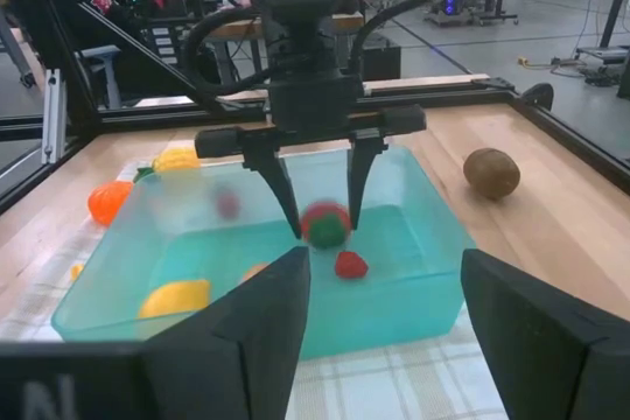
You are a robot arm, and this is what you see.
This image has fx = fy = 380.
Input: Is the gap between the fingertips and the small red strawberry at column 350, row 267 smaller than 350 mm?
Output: yes
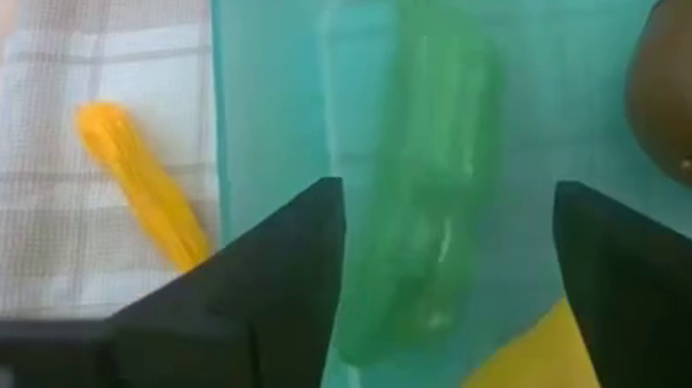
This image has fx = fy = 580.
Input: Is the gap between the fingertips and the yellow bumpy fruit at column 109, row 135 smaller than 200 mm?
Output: yes
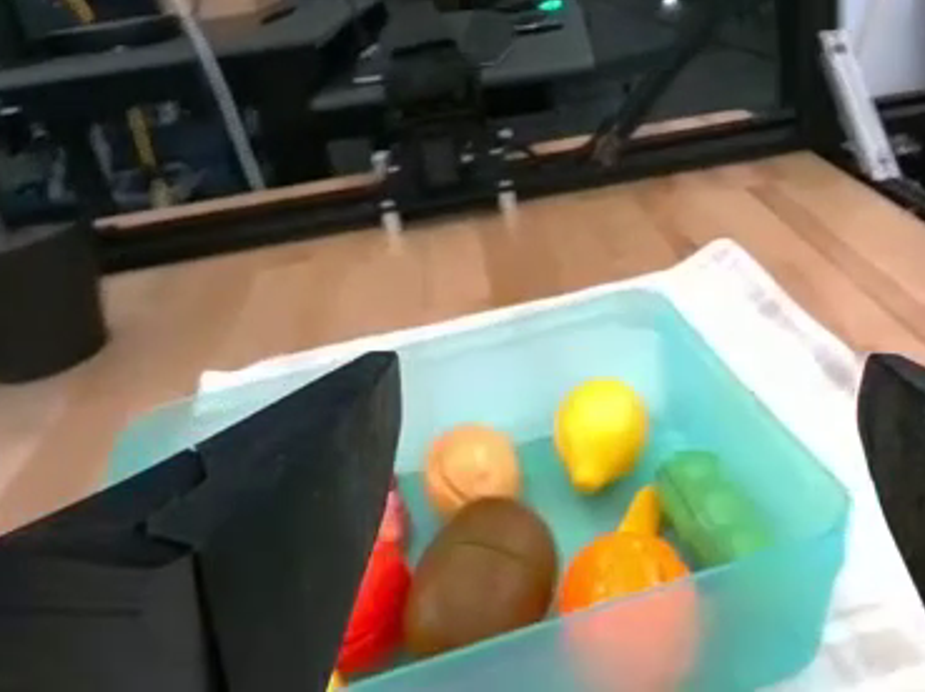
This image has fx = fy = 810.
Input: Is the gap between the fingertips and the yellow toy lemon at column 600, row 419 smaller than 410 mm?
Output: yes
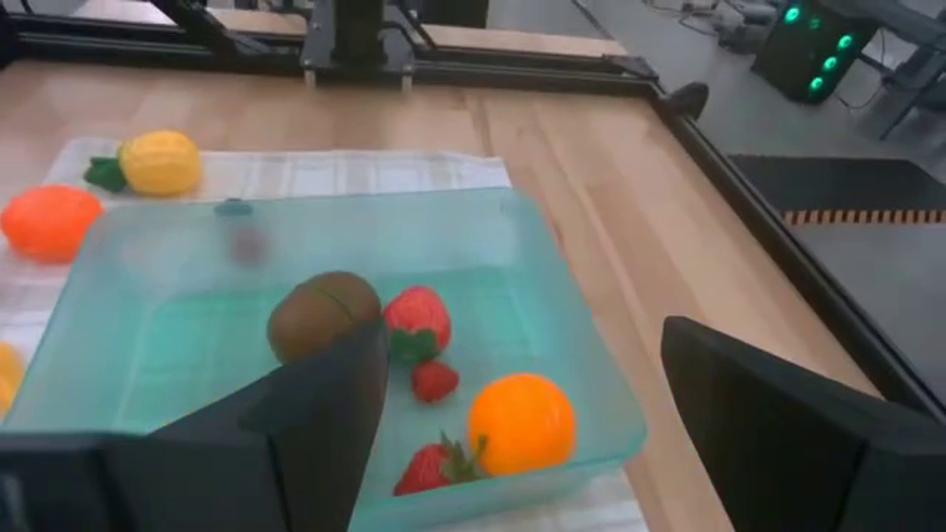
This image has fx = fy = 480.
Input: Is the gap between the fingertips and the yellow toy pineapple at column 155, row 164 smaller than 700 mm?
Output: yes
